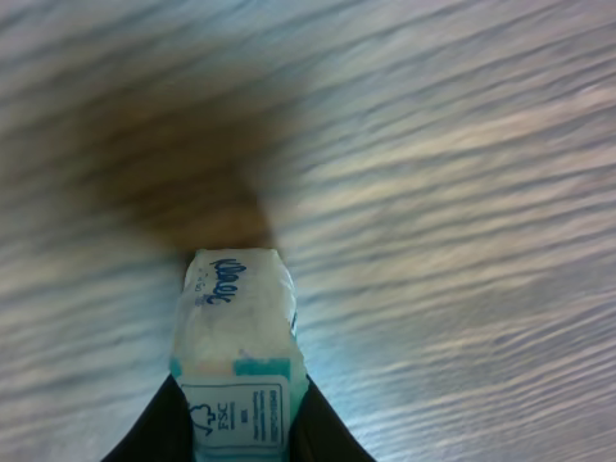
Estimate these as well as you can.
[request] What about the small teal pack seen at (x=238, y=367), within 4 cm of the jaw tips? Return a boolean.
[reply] True
